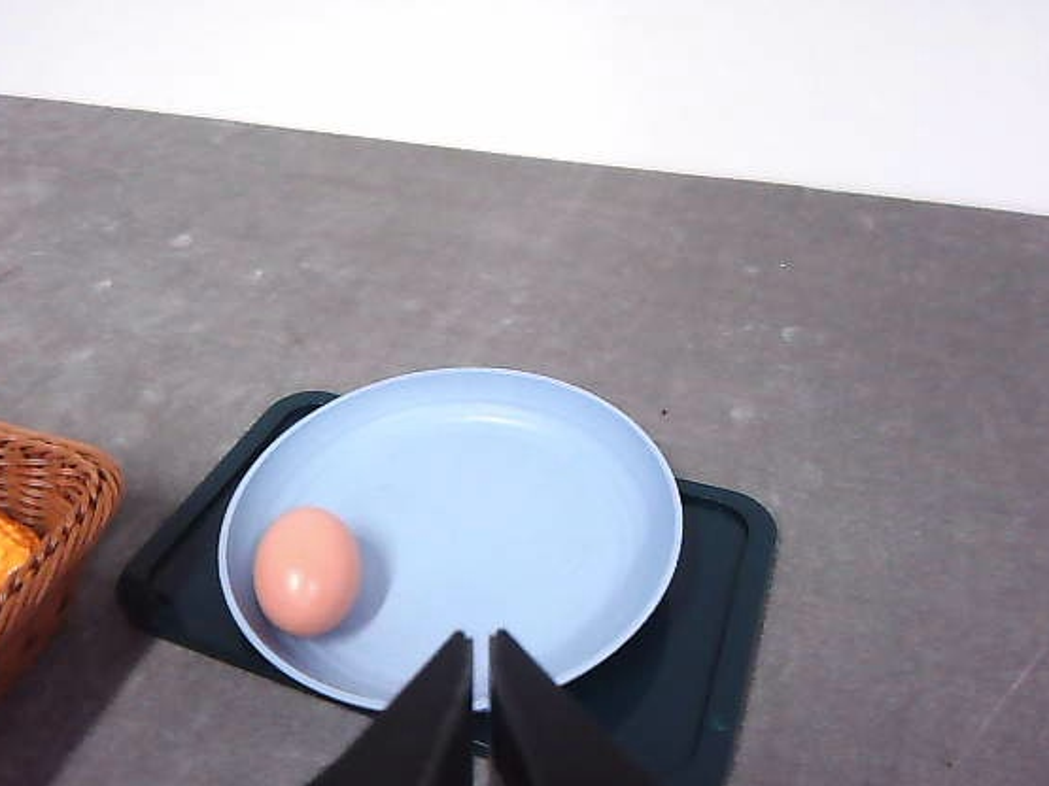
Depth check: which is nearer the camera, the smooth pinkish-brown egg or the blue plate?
The smooth pinkish-brown egg
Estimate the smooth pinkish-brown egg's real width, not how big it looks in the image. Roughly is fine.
4 cm
